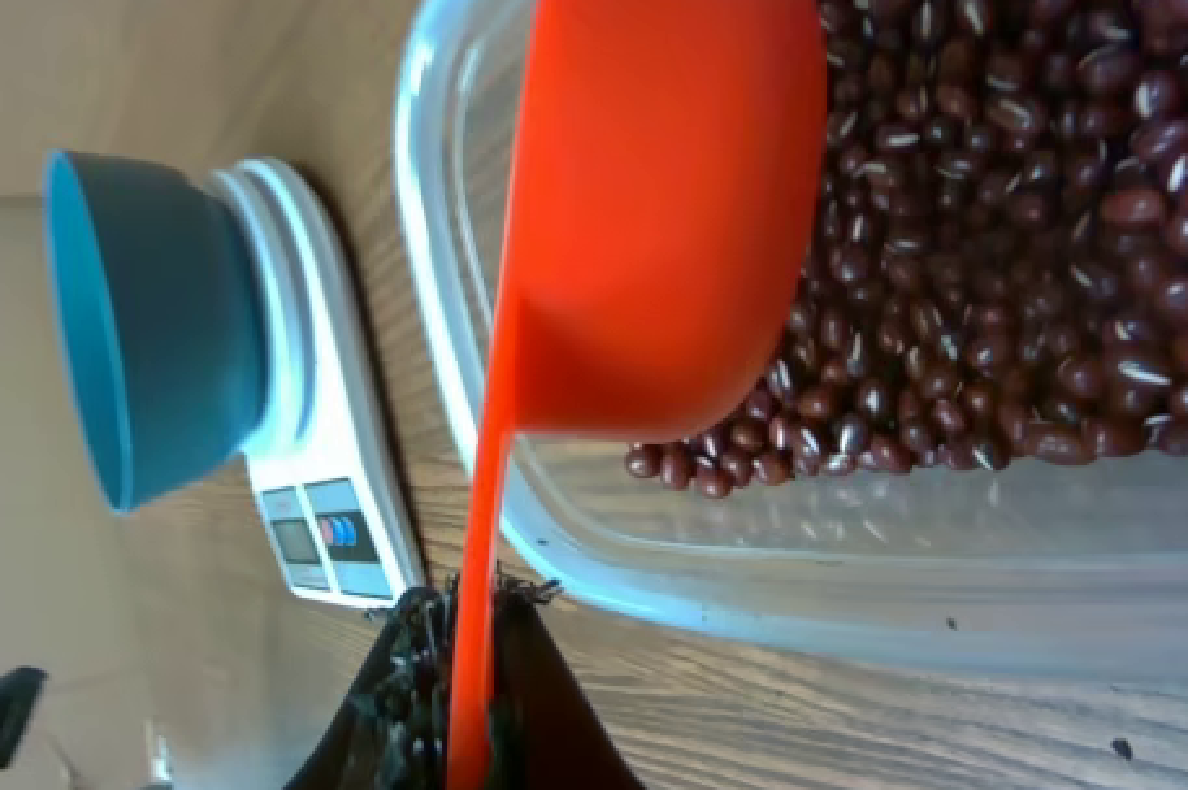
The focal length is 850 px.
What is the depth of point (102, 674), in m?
1.069
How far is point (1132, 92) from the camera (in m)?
0.110
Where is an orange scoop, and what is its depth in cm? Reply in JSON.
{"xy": [677, 209], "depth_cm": 9.3}
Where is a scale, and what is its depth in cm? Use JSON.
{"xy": [318, 450], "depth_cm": 37.8}
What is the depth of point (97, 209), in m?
0.321
